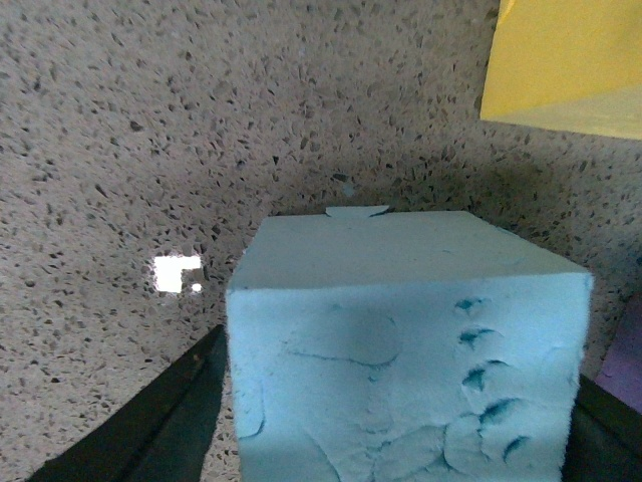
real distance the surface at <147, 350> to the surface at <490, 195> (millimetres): 114
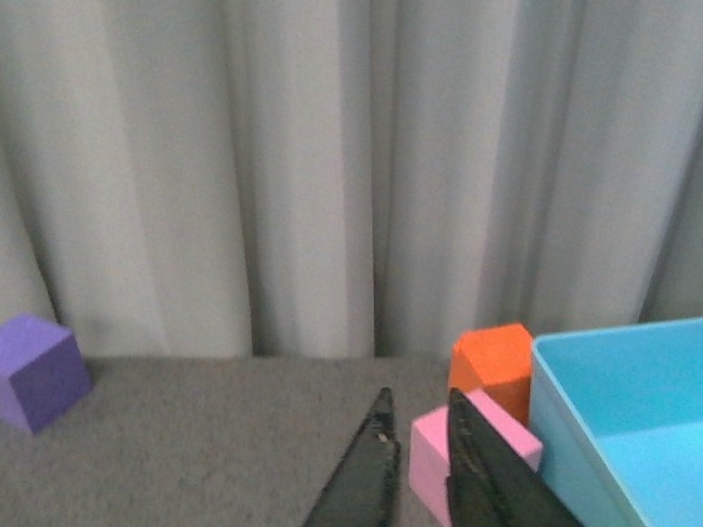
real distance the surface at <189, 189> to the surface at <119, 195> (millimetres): 55
